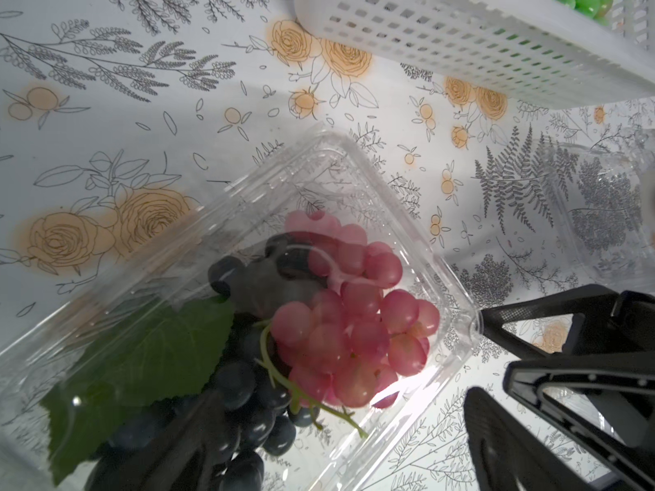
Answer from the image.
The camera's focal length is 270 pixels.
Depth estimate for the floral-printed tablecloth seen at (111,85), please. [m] I'd say 0.155 m.
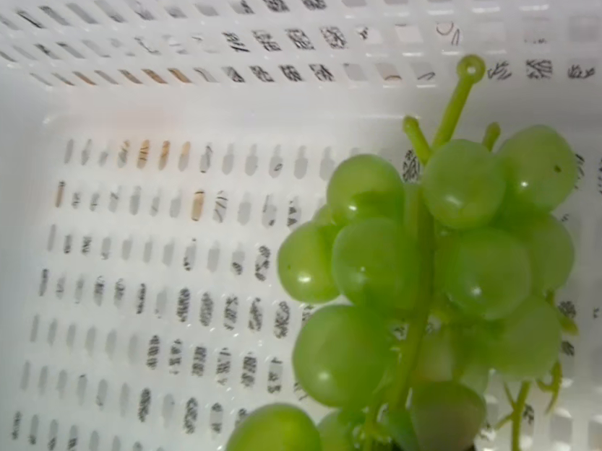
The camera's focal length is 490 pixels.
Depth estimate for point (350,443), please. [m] I'd say 0.095 m.
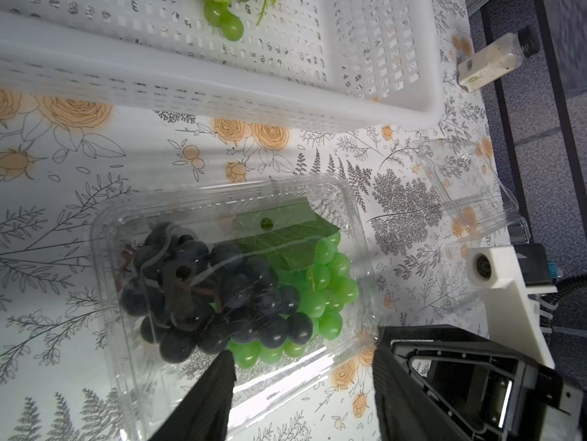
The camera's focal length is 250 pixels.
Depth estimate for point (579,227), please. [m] I'd say 0.434 m.
